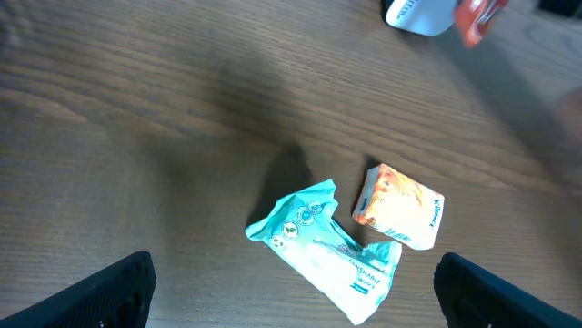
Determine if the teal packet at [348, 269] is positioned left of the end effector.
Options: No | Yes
No
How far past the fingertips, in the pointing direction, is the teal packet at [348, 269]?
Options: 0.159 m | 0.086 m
0.086 m
